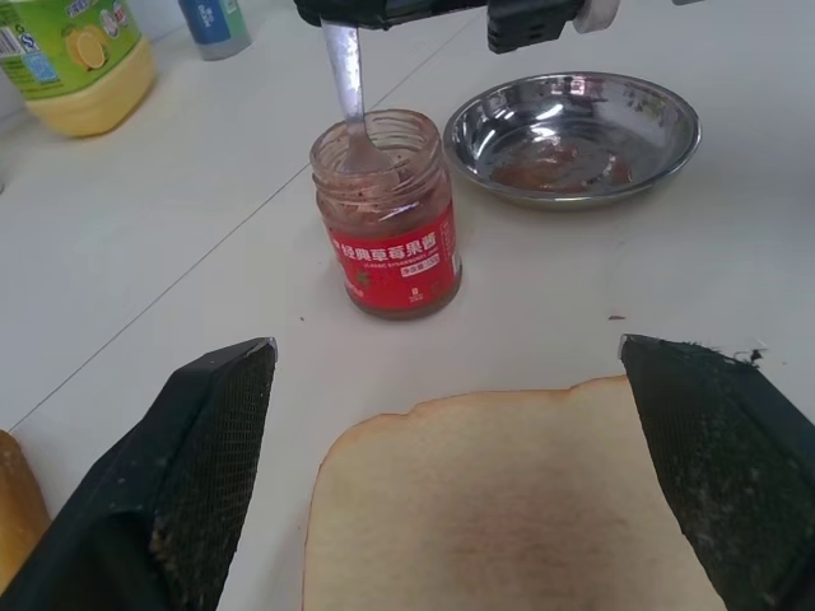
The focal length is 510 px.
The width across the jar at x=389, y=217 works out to 5.1 cm.
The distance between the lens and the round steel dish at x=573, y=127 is 31.6 cm.
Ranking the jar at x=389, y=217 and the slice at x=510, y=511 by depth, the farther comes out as the jar.
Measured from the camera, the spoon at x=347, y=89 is 20.2 cm away.
